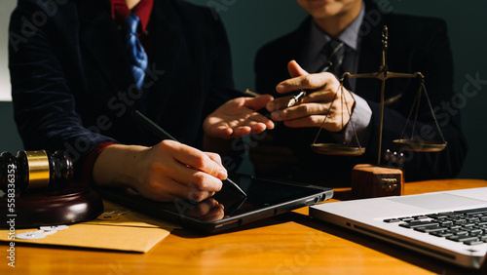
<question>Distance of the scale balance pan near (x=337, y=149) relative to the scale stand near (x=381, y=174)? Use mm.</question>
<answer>Roughly 64 millimetres.</answer>
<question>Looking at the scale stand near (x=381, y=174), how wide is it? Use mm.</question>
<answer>Close to 160 millimetres.</answer>
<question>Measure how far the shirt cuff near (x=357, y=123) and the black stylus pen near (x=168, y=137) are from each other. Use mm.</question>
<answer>Around 324 millimetres, point to point.</answer>
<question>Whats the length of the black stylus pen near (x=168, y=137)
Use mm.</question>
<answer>That's around 176 millimetres.</answer>
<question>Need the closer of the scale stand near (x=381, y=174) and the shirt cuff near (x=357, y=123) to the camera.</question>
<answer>That would be the scale stand.</answer>
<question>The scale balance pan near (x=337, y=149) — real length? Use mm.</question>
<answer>Approximately 70 millimetres.</answer>
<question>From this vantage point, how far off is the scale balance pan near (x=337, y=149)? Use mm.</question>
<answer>The camera is 811 millimetres from the scale balance pan near (x=337, y=149).</answer>
